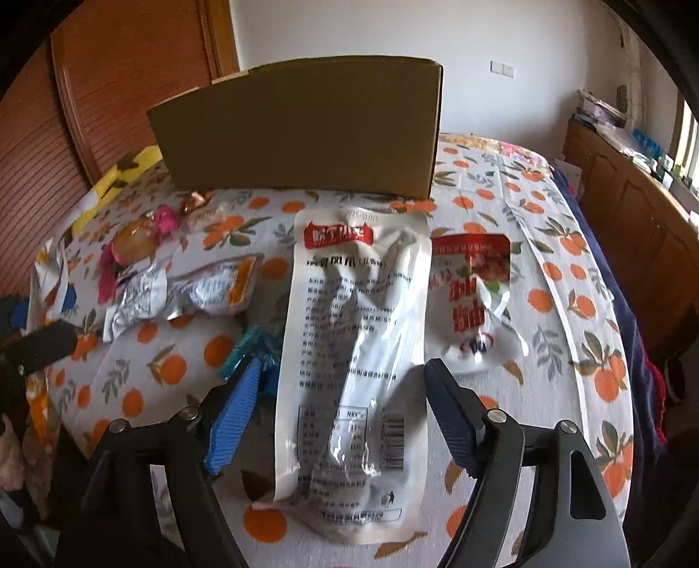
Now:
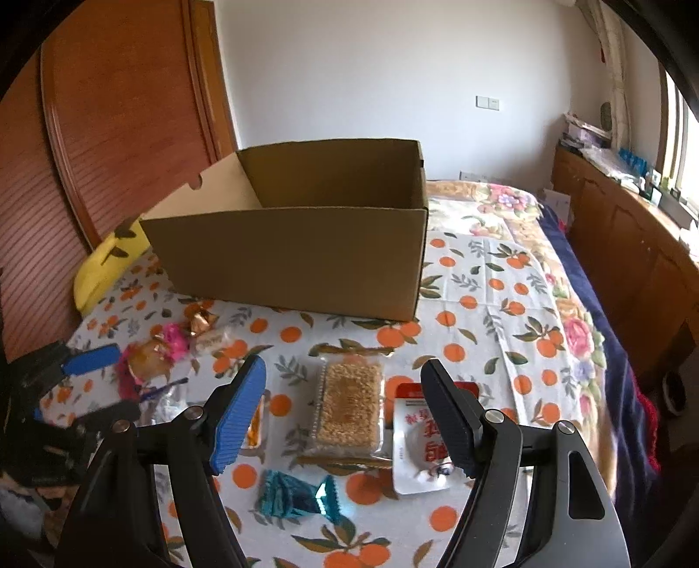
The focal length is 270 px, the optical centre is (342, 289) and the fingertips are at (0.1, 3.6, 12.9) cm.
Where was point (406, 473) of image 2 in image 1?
[431, 349]
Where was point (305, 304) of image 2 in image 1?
[311, 180]
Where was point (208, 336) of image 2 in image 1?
[201, 210]
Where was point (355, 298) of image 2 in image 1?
[366, 166]
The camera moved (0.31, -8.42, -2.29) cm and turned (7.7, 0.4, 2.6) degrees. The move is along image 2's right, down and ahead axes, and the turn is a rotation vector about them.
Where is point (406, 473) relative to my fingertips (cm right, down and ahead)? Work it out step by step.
In image 1: (431, 349)
Lens distortion: too large to triangulate
Depth by eye ≈ 14.8 cm
Right of the camera ≈ 4.3 cm
Down from the camera ≈ 12.5 cm
From the fingertips = (right, down, depth) - fingertips = (4.3, 12.5, 14.8) - (0.1, 3.6, 12.9) = (4.2, 8.9, 1.9) cm
Between the fingers? no
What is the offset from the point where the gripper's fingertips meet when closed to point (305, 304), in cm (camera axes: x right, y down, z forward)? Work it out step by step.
In image 1: (311, 180)
Lens distortion: too large to triangulate
Depth by eye ≈ 26.9 cm
Right of the camera = (x - centre x) * depth / focal length = (305 - 342) * 26.9 / 270 = -3.7 cm
Down from the camera = (y - centre y) * depth / focal length = (304 - 289) * 26.9 / 270 = 1.5 cm
From the fingertips = (right, down, depth) - fingertips = (-3.7, 1.5, 26.9) - (0.1, 3.6, 12.9) = (-3.8, -2.1, 14.0) cm
Between the fingers? no
